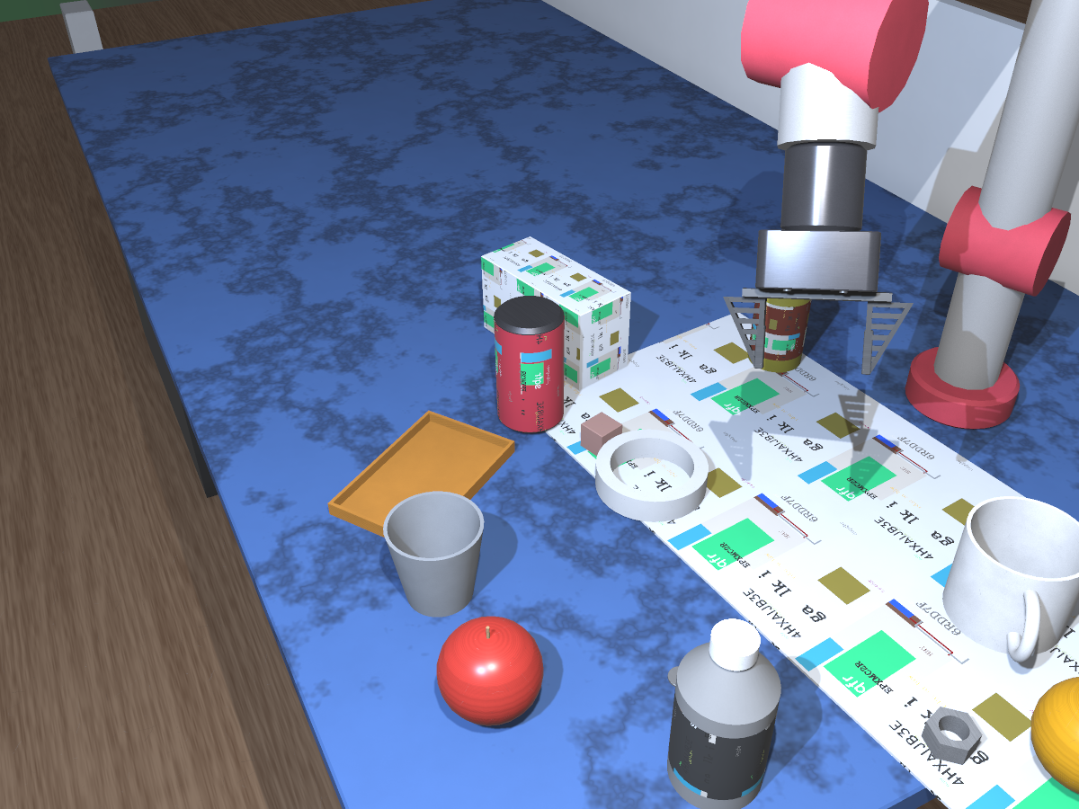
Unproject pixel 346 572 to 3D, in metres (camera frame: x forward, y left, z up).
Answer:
(0.869, 0.162, -0.141)

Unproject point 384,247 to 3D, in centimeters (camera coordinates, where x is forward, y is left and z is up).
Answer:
(132.6, 19.9, 20.1)

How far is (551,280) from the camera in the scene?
106.9 cm

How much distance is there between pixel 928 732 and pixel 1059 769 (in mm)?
83

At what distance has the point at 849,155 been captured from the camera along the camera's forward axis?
63.0 centimetres

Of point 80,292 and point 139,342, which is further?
point 80,292

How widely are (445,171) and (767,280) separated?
94.7cm

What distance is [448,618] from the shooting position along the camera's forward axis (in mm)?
827

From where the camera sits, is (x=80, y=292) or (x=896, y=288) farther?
(x=80, y=292)

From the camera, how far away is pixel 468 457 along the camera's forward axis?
0.983m

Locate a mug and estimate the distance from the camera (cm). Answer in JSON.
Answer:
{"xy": [1006, 593], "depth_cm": 76.1}

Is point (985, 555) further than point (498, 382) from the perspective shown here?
No

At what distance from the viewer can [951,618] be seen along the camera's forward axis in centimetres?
81.7

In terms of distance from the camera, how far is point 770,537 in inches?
35.20

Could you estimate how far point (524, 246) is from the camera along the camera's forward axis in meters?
1.127

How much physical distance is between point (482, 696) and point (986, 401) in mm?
588

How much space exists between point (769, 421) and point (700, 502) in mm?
146

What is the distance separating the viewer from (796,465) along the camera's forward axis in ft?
3.188
